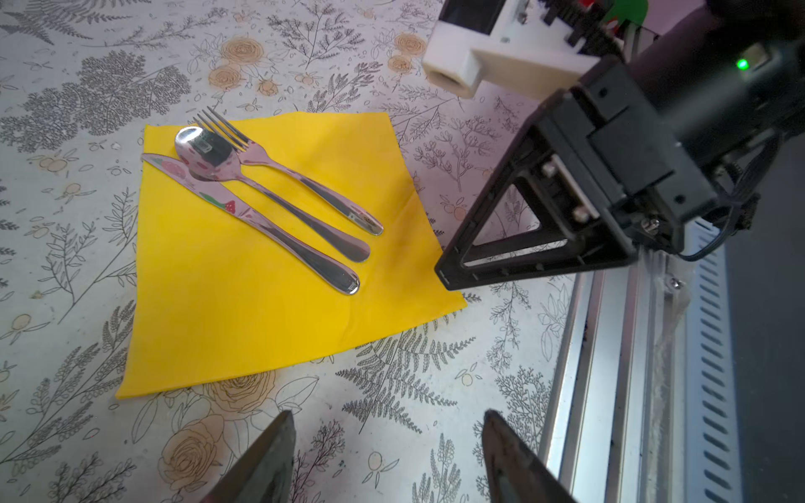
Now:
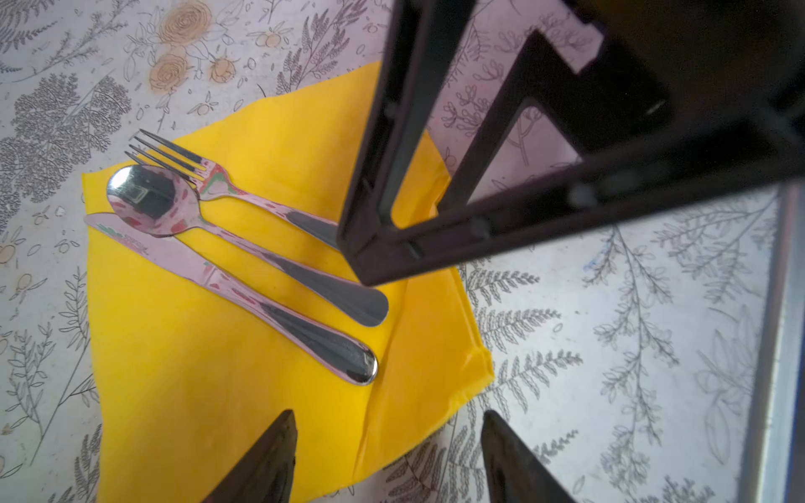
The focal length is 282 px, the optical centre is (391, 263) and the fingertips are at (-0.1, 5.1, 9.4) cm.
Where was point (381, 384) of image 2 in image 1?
[363, 296]
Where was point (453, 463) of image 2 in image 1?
[401, 349]
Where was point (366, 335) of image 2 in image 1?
[353, 266]
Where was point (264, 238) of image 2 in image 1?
[289, 196]
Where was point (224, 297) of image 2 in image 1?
[253, 226]
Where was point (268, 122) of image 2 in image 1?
[299, 127]
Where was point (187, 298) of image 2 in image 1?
[221, 223]
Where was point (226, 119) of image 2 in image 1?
[268, 118]
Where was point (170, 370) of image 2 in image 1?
[202, 268]
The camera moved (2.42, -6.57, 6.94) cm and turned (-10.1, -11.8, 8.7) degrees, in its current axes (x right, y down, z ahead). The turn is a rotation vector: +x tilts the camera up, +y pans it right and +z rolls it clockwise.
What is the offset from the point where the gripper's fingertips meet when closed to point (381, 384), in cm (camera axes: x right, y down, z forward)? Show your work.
Same point in image 1: (363, 296)
Lens distortion: small
Corrected for the turn = (363, 296) rotated by (10.1, 11.8, -8.7) degrees = (423, 246)
Parallax in y = 246 - 384 = -138 px
Pixels from centre = 246 - 263 = -17 px
Depth = (focal length * move down - pixels from centre * move ahead) / parallax = (282 * (-6.57) - (-17) * 6.94) / (-138) = (-1852.74 - (-117.98)) / (-138) = -1734.76 / (-138) = 12.6 cm
Right of the camera ~ -0.4 cm
Down from the camera ~ 5.0 cm
Offset = (right, down, depth) - fingertips = (-0.4, 5.0, 12.6) - (-0.1, 5.1, 9.4) = (-0.3, -0.1, 3.2) cm
Would closing now pinch that exact spot? no
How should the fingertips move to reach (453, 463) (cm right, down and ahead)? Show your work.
Same point in image 1: (401, 349)
Lens distortion: small
Corrected for the turn = (401, 349) rotated by (10.1, 11.8, -8.7) degrees = (468, 292)
Parallax in y = 292 - 463 = -171 px
Pixels from centre = 292 - 263 = 29 px
Depth = (focal length * move down - pixels from centre * move ahead) / parallax = (282 * (-6.57) - 29 * 6.94) / (-171) = (-1852.74 - 201.26) / (-171) = -2054 / (-171) = 12.0 cm
Right of the camera ~ 2.7 cm
Down from the camera ~ 8.0 cm
Offset = (right, down, depth) - fingertips = (2.7, 8.0, 12.0) - (-0.1, 5.1, 9.4) = (2.8, 2.9, 2.6) cm
Would closing now pinch that exact spot? no
